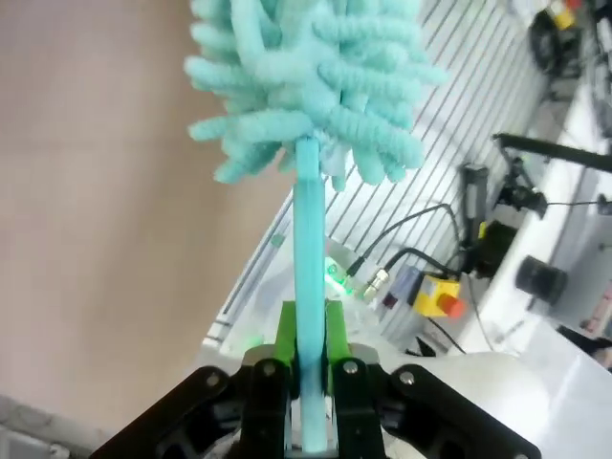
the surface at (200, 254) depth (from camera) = 31cm.
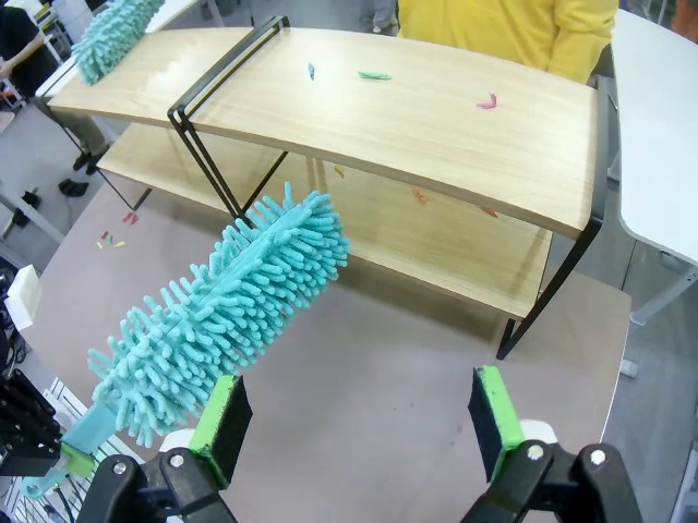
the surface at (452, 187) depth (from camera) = 30cm.
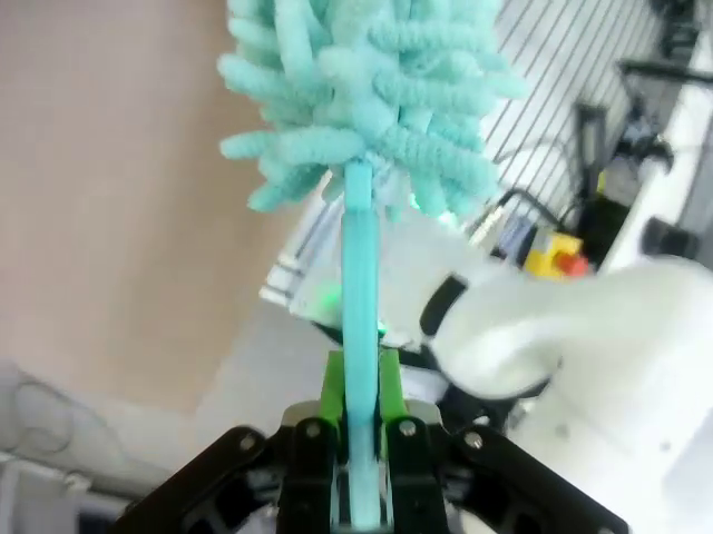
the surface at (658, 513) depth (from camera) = 18cm.
